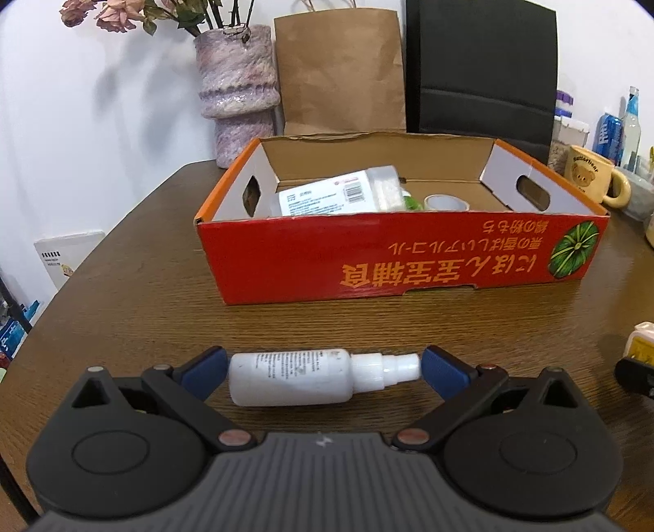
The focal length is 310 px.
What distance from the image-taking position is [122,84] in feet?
1.489

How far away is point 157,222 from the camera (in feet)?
1.126

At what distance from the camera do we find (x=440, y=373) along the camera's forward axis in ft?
0.385

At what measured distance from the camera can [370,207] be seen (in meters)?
0.173

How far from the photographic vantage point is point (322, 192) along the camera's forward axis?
0.180 m

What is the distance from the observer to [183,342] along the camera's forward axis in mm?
190

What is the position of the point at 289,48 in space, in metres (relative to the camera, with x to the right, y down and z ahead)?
(-0.059, -0.369, 0.403)

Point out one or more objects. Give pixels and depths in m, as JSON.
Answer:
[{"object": "red box", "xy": [403, 255], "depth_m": 0.190}, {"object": "brown wooden bench", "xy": [135, 295], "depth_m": 0.233}]

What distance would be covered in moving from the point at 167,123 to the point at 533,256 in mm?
659

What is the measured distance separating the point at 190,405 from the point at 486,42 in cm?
53.7

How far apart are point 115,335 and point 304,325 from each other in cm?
15.3

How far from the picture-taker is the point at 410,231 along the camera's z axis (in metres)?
0.178

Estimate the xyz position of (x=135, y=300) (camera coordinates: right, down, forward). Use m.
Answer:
(-0.164, 0.023, 0.227)

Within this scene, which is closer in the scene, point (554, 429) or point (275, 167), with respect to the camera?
point (554, 429)

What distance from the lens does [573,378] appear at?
0.468ft

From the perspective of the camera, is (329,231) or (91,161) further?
(91,161)

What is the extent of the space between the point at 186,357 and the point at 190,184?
349 mm

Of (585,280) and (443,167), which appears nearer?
(585,280)
